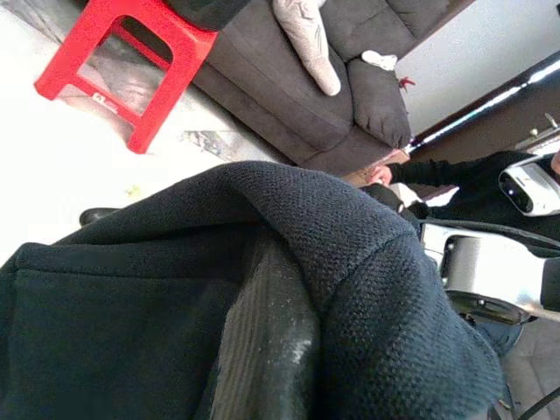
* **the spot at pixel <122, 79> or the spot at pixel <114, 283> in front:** the spot at pixel <114, 283>
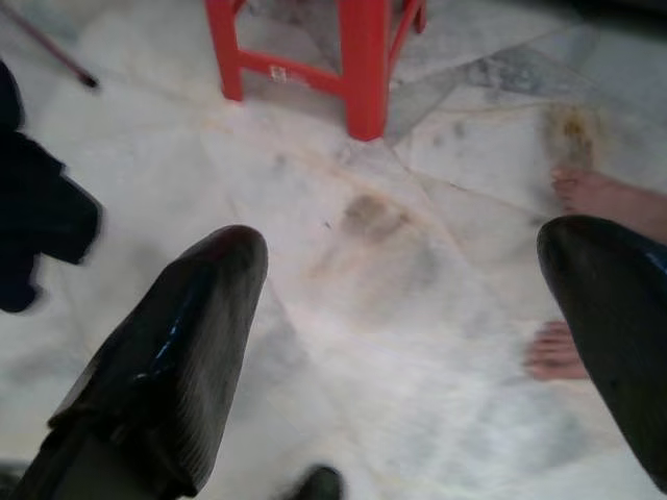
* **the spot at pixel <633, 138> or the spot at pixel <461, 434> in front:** the spot at pixel <461, 434>
